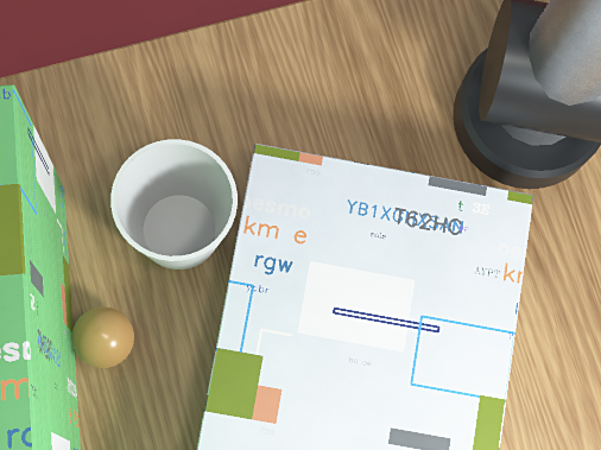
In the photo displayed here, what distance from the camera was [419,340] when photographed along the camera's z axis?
75.0 cm

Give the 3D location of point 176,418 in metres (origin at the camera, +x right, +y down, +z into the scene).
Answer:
(-0.082, 0.128, 0.784)

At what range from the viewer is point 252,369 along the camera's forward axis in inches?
29.10

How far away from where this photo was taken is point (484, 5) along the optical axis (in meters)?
0.870

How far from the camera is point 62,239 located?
0.778m

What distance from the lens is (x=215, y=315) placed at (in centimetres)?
80.3

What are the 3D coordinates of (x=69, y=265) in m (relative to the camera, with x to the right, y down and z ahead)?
(-0.156, 0.027, 0.805)

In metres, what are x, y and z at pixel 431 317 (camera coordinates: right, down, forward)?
(0.083, 0.059, 0.754)

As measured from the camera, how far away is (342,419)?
28.94 inches

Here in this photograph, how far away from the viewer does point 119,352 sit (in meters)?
0.761

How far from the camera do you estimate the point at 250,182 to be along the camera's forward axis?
769 mm

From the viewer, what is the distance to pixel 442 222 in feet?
2.526
